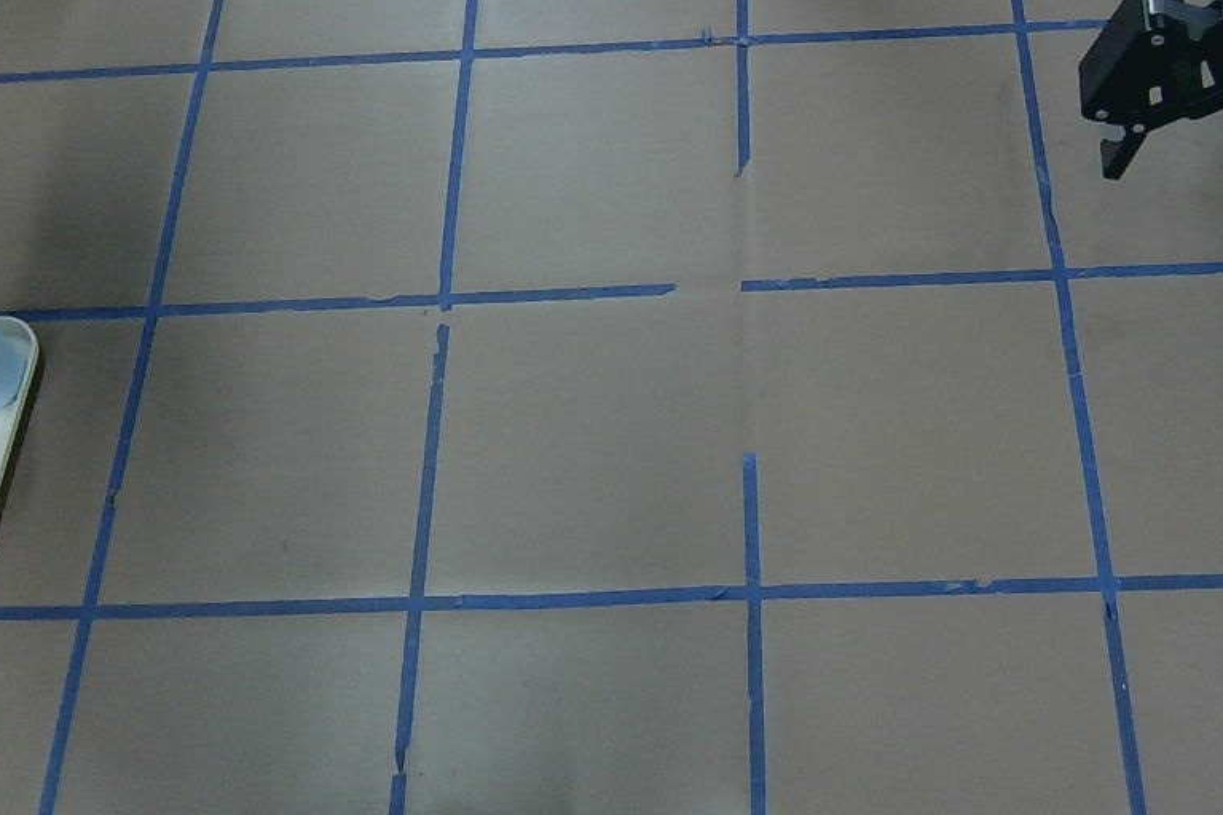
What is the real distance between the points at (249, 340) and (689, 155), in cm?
38.5
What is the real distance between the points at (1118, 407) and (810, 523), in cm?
24.6
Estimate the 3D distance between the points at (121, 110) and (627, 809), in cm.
73.5
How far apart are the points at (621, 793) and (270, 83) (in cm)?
66.8
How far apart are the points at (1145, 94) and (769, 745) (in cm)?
48.7
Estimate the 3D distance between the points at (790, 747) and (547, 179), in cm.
48.4
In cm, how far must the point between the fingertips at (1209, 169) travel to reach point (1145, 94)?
6.5
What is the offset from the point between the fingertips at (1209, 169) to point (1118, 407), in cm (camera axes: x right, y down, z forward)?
6.7, 13.9, 30.8
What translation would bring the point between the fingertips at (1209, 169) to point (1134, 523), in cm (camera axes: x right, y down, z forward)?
6.5, 21.9, 27.1
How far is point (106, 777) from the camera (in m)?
0.756
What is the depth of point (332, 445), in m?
0.848
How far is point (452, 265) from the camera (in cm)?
90.6
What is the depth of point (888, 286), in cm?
87.4
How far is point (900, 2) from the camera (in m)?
0.988
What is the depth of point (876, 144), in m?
0.932
